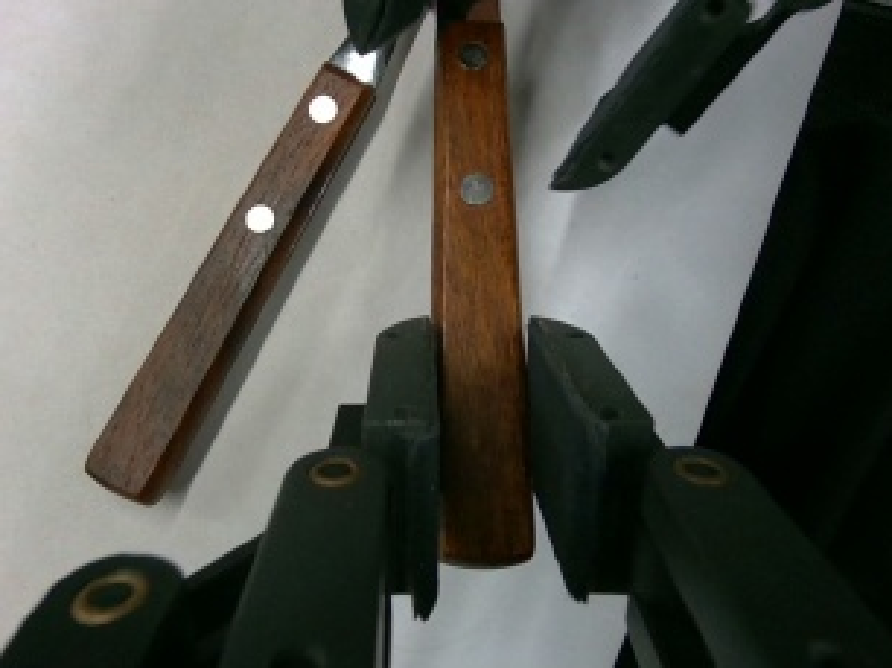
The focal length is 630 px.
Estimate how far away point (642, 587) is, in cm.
7.1
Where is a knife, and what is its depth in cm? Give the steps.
Pixel: (153, 430)
Edges: (220, 235), (281, 270)
Span in pixels = √((281 - 220)² + (270 - 235)²) = 70 px
True span ≈ 1.4 cm
Distance from the camera = focal length × true span / span in pixels = 630 × 1.4 / 70 = 12.6 cm
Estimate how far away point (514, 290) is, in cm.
9.3
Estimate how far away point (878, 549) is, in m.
0.174
